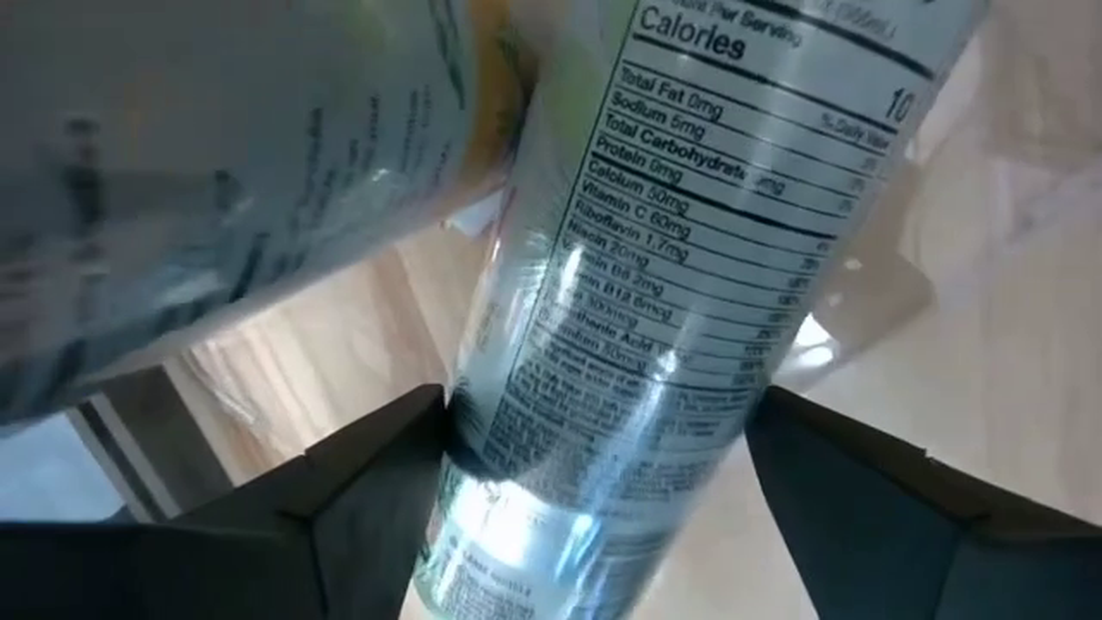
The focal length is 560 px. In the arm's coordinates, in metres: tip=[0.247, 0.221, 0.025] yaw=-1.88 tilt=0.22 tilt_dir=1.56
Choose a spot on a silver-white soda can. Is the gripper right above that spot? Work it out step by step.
Silver-white soda can: at (691, 259)
Going straight down, the gripper lands at: (606, 412)
Offset right in the image ≈ 0.013 m
Offset up in the image ≈ 0.039 m
Image right, in the arm's axes = (cos(yaw), sin(yaw)) = (cos(-1.88), sin(-1.88)) = (-0.304, -0.953)
Image up, in the arm's axes = (-sin(yaw), cos(yaw)) = (0.953, -0.304)
Move = offset right × image right + offset up × image up = 0.013 × (-0.304, -0.953) + 0.039 × (0.953, -0.304) = (0.033, -0.024) m
Goal = tip + move = (0.247, 0.221) + (0.033, -0.024) = (0.280, 0.197) m
Length of the move = √(0.033² + (-0.024)²) = 0.041 m
Lined up (within 0.02 m)? 0.041 ≥ 0.02, so no
